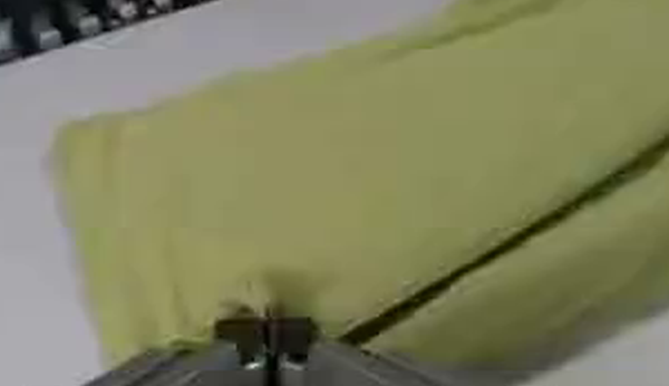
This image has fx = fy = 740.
Could you check if the spot at pixel (554, 152) is closer to the camera than 200 millimetres?
Answer: no
Judging by depth only, is the spot at pixel (335, 7) nearer to the viewer than the spot at pixel (128, 217)?
Answer: no
What distance separates the shirt at (509, 155) from the camera, in mm? No need to be exact. Just the number.
Answer: 339
What's the depth of the spot at pixel (567, 168) in this frame, in mm? No need to be exact. Just the number.
Answer: 319
Camera distance of the spot at pixel (50, 311), in mm? No need to be exact. Just the number.
Answer: 303
For this image, is the spot at pixel (520, 128) less than 800 millimetres away from the camera?
Answer: yes
Estimate depth: the spot at pixel (413, 132). [mm] No need to be exact. Just the number.
Answer: 369
